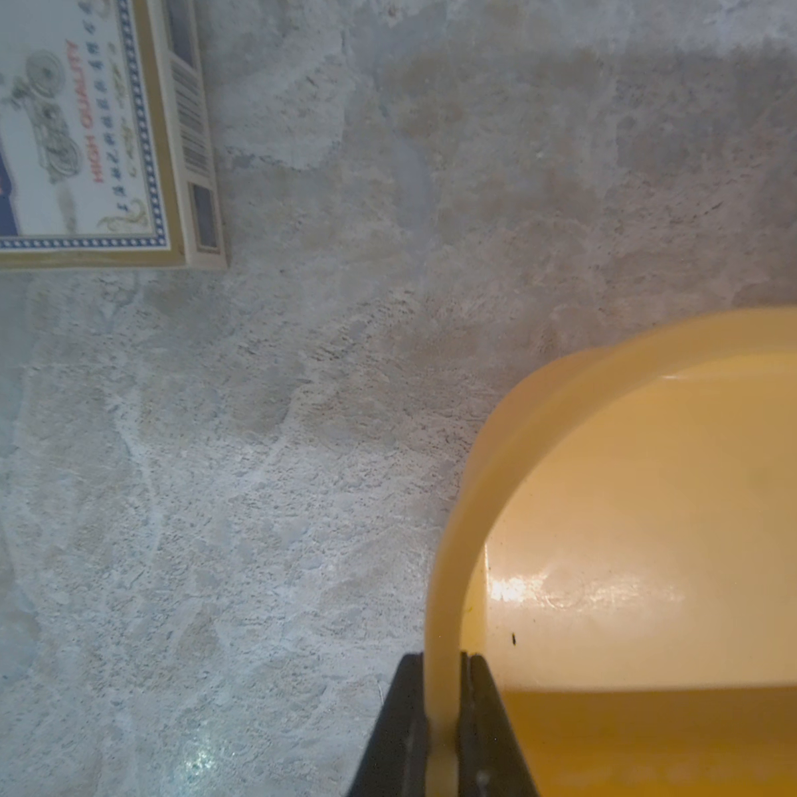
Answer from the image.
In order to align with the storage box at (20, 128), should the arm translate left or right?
From the hand's current position, the storage box at (20, 128) is to the left.
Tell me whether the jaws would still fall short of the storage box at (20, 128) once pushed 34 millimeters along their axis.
yes
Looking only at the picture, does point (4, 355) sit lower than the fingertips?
No.
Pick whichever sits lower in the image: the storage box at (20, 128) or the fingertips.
The fingertips are lower in the image.
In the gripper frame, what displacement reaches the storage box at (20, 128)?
The hand-frame displacement from the fingertips to the storage box at (20, 128) is 91 millimeters left, 97 millimeters up and 49 millimeters forward.
